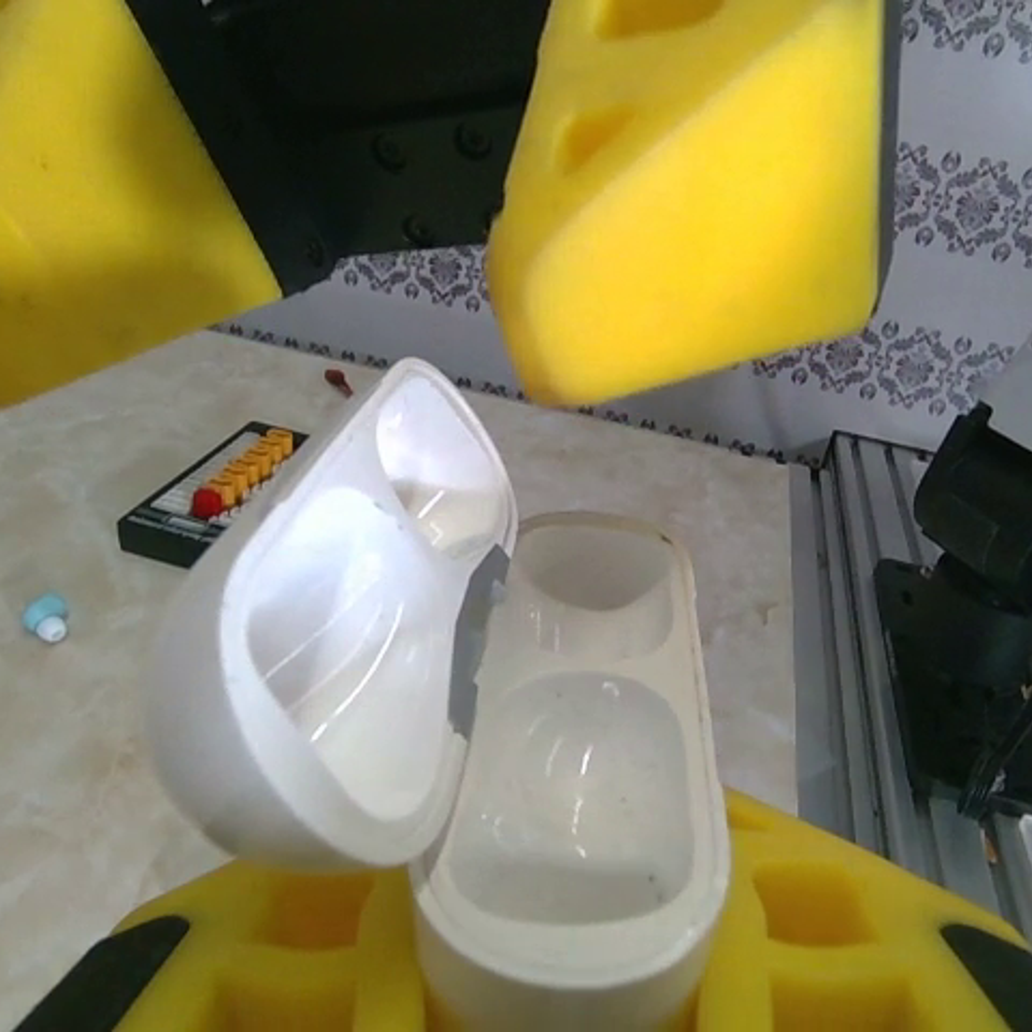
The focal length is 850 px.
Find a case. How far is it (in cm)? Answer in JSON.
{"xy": [568, 818], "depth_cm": 6.1}
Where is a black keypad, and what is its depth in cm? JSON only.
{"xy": [226, 491], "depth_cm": 48.7}
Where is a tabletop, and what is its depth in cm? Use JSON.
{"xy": [9, 753], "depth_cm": 34.6}
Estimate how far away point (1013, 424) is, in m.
0.387
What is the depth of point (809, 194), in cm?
6.9
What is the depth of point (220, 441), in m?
0.584
